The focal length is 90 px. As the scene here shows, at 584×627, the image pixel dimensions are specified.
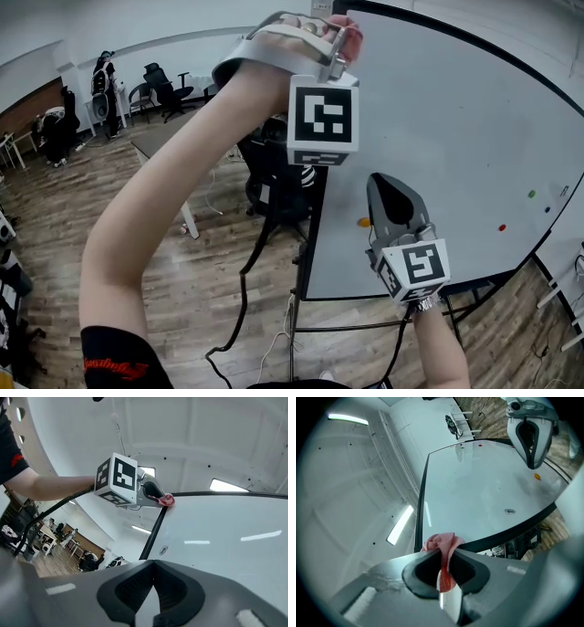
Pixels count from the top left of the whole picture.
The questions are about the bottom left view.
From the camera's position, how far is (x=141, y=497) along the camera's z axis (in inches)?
8.87

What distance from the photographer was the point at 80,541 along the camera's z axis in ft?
17.118

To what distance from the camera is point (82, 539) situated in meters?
5.340

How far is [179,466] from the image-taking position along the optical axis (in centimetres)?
200.6

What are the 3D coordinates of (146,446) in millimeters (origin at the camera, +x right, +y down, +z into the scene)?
(29, -1683, 2017)

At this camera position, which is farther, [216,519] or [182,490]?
[182,490]

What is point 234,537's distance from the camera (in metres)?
0.128

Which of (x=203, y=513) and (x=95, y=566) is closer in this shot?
(x=203, y=513)

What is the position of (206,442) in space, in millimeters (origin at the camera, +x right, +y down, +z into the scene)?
(1254, -1502, 1323)

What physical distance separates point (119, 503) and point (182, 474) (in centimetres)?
240.3

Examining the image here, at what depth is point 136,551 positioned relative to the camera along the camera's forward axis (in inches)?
174.14

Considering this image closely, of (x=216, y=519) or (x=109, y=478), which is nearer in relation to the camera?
(x=109, y=478)

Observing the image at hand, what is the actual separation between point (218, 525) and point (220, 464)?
7.472 feet

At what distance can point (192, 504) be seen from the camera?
0.250m

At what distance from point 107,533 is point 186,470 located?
14.302ft

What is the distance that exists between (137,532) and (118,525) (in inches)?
45.85

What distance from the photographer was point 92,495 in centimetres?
319.0
